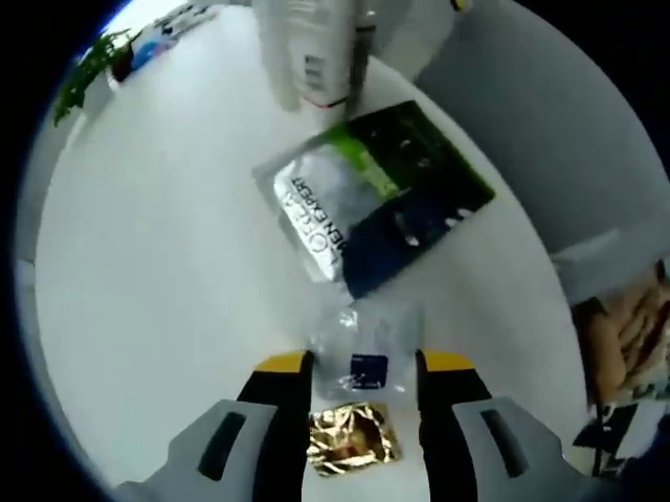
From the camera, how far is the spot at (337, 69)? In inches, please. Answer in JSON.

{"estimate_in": 3.8}

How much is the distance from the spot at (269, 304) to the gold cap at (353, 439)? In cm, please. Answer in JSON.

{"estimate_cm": 10.6}

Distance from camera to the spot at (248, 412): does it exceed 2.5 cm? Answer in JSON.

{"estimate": true}

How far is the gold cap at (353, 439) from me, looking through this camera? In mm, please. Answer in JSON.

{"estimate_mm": 111}

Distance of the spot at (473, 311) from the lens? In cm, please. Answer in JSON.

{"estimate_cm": 13.6}

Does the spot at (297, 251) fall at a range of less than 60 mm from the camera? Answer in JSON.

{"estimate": false}

